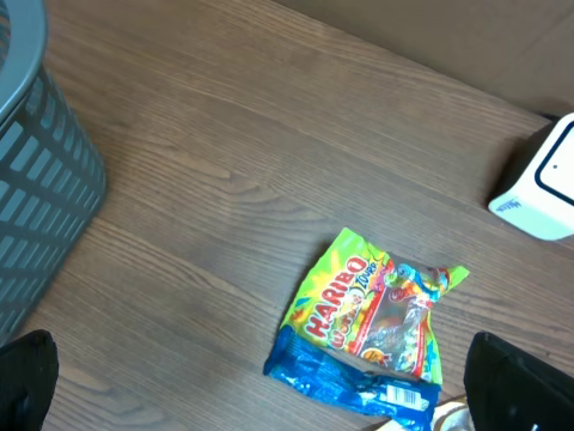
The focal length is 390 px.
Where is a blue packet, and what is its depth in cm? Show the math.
Position in the image: (370, 394)
Edges: (272, 351), (433, 414)
Span in the image = sqrt((433 - 272)^2 + (414 - 351)^2) = 173 px
True span ≈ 18.0 cm
Distance from the camera = focal length * true span / span in the image = 390 * 18.0 / 173 = 40.6 cm
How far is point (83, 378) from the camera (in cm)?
43.2
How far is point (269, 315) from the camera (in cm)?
45.1
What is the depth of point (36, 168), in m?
0.283
